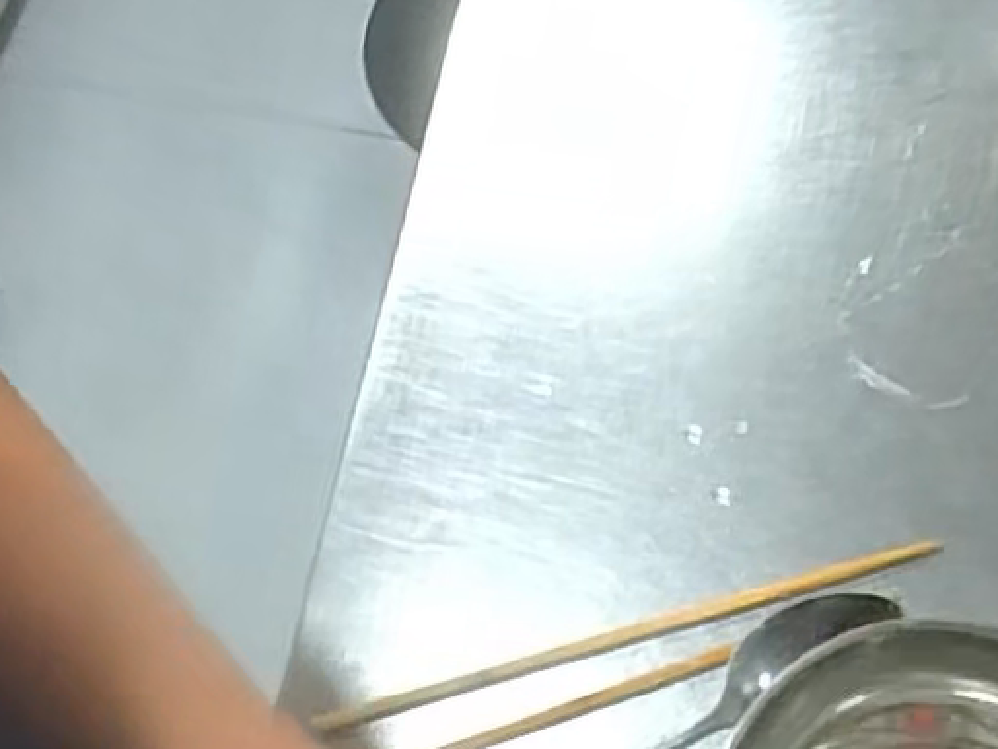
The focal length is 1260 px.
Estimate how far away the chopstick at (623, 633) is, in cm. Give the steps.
Edges: (316, 728), (938, 546)
True span ≈ 23.7 cm
Apparent span = √((938 - 316)² + (728 - 546)²) = 648 px
Depth = focal length · true span / apparent span = 1260 · 23.7 / 648 = 46.1 cm
